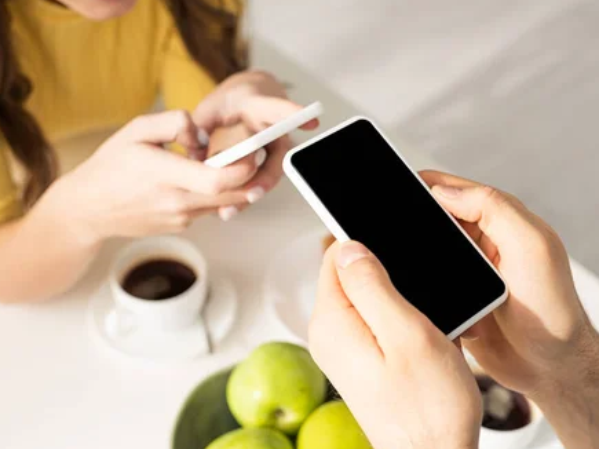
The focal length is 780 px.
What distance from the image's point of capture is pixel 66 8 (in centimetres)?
98

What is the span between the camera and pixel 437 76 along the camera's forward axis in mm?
2002

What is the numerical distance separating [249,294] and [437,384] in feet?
1.29

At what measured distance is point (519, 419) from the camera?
0.72 meters

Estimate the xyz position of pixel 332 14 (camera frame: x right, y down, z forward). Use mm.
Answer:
(92, -579, 2148)

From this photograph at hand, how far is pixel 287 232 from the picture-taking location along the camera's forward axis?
36.7 inches

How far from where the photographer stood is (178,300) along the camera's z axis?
0.78 m

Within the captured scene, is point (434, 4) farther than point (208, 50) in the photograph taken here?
Yes

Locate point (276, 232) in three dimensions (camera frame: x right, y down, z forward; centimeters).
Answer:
(-3, 1, 93)

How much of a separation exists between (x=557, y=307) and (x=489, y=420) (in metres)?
0.17

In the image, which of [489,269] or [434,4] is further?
[434,4]

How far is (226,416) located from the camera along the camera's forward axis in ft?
2.29

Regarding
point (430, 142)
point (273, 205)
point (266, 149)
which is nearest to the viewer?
point (266, 149)

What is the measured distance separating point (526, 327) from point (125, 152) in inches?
16.4

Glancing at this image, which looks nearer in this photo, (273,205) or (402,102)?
(273,205)

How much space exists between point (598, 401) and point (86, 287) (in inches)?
21.7

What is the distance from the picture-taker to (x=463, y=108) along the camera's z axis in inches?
76.3

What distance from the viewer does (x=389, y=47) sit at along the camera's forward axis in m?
2.06

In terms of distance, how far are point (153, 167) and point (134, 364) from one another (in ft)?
0.67

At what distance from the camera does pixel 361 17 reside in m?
2.14

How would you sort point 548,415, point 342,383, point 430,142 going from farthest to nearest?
point 430,142 → point 548,415 → point 342,383

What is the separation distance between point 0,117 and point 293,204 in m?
0.36

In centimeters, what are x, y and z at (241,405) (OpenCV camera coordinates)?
(-5, 15, 66)
